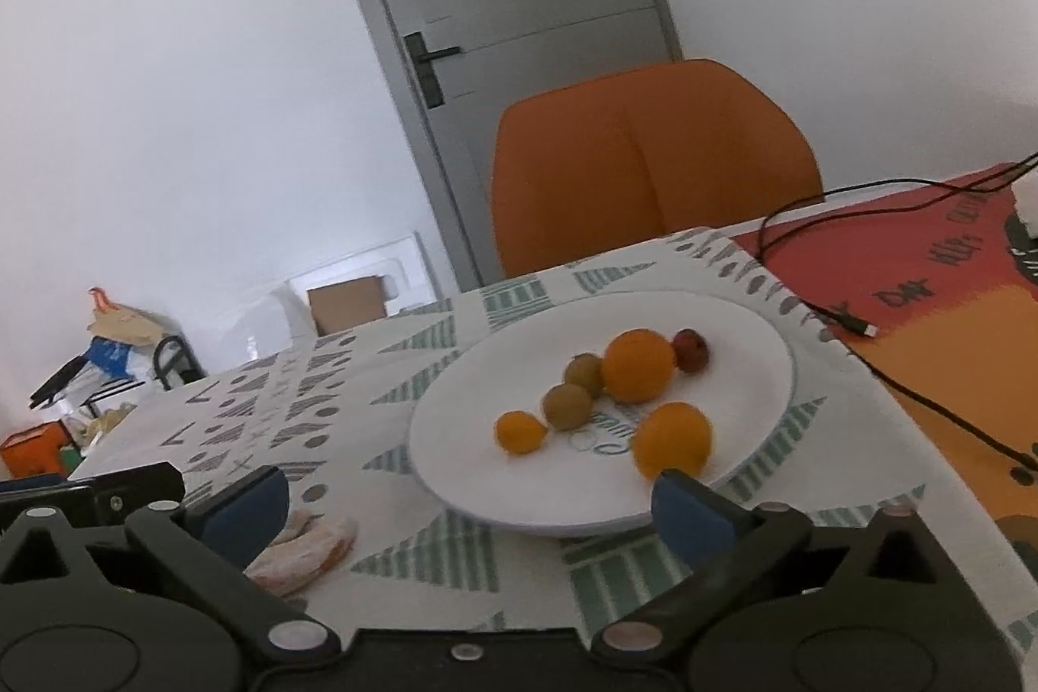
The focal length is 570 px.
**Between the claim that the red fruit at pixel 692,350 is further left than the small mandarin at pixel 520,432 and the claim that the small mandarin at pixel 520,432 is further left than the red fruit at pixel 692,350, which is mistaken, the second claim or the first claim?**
The first claim

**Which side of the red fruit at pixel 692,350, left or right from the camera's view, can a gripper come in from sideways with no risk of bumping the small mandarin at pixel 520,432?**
Right

